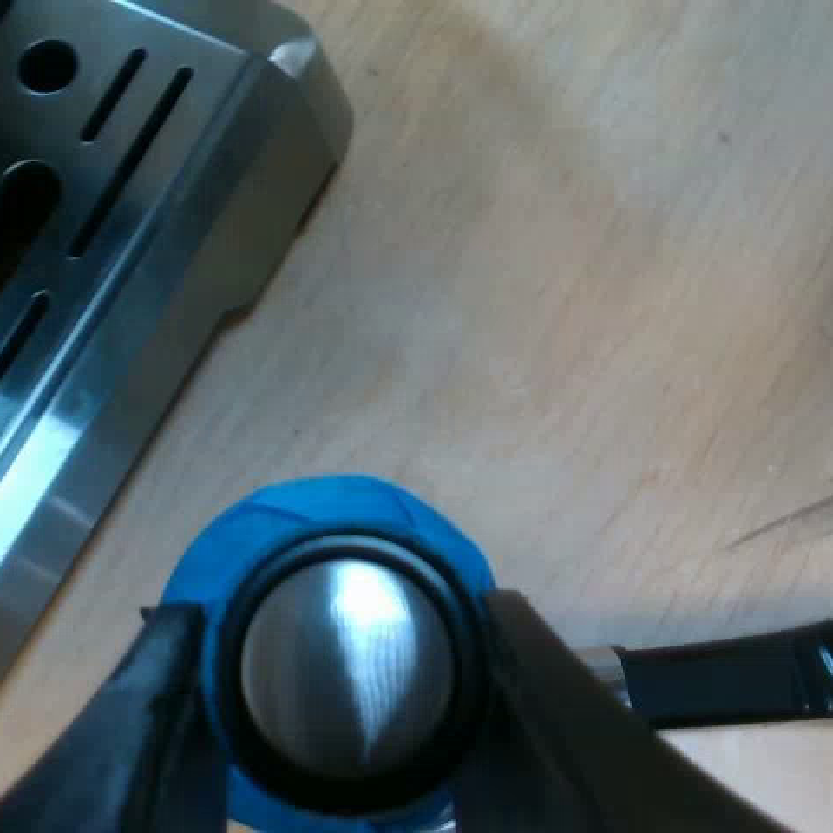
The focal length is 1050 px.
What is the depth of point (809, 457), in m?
0.310
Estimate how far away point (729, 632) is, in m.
0.298
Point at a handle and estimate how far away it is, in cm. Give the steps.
Position in the image: (729, 674)
Opposite edges: (732, 641), (737, 723)
Size in pixels = √((737 - 732)² + (723 - 641)²) = 82 px
Actual size ≈ 2.0 cm
Distance from the camera = focal length · actual size / size in pixels = 1050 · 2.0 / 82 = 25.6 cm
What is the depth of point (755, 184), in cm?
33.7
